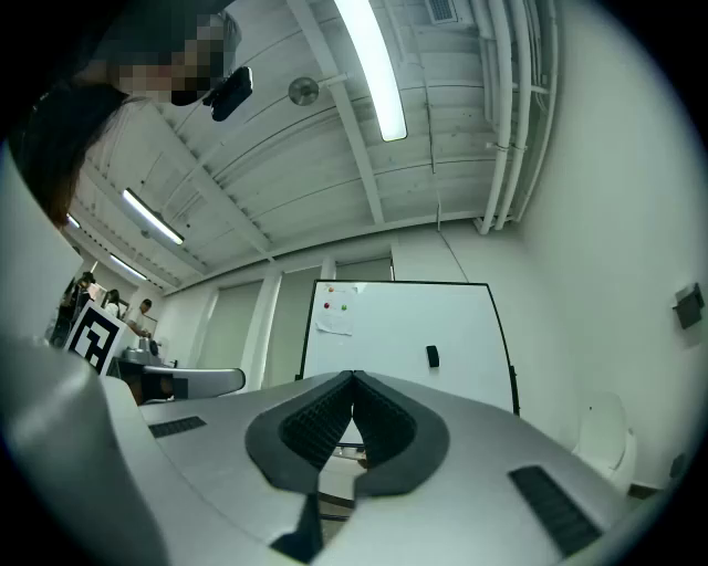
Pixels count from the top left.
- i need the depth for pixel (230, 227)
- Pixel (230, 227) sits about 2.03 meters away.
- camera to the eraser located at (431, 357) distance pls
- About 0.77 meters from the camera.
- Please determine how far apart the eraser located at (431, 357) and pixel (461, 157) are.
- Close to 1.83 meters.
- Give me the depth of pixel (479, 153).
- Somewhere near 1.14 meters.
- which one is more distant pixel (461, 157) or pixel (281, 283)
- The more distant is pixel (281, 283).
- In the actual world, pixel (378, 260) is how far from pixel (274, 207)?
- Around 1.48 meters.
